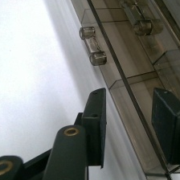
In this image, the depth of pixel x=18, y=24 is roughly 157 mm.
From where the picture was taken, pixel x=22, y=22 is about 159 mm away.
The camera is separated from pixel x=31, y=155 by 122 mm.
